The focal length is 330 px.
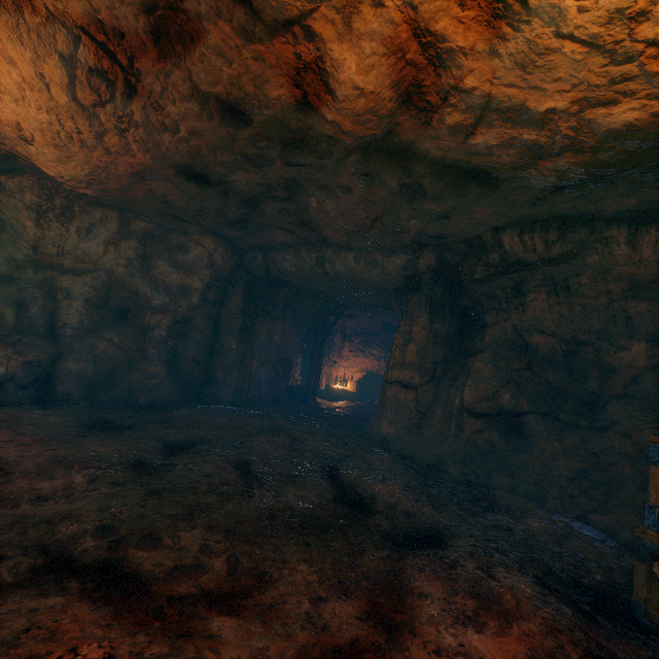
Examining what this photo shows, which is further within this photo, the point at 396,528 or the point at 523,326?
the point at 523,326

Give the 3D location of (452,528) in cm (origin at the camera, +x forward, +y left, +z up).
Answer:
(441, -165, -267)

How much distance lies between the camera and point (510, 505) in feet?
18.6

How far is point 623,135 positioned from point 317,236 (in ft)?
22.1

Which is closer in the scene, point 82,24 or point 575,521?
point 82,24

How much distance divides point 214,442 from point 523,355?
698cm

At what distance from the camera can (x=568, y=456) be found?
623cm

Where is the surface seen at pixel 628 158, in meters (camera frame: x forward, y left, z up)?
(3.51, -3.19, 1.83)

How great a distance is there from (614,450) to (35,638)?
7854 millimetres

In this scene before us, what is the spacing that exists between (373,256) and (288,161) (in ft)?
14.2

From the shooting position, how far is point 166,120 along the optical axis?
4.66 meters

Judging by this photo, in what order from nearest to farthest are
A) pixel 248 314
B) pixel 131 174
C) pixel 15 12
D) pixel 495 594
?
pixel 495 594 < pixel 15 12 < pixel 131 174 < pixel 248 314

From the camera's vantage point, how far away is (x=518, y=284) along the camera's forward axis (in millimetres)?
7234

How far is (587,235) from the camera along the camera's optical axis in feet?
19.4

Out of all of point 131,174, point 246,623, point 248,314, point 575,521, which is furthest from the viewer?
point 248,314

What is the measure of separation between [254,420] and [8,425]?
4.67m

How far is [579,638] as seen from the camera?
2.56m

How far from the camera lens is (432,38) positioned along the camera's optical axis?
302cm

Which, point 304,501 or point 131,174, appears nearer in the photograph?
point 304,501

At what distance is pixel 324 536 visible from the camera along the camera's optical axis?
11.9 feet

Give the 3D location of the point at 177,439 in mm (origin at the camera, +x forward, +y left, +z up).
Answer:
(6098, 2811, -2029)

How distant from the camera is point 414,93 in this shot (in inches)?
143

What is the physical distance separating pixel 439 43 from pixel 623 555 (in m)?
6.49
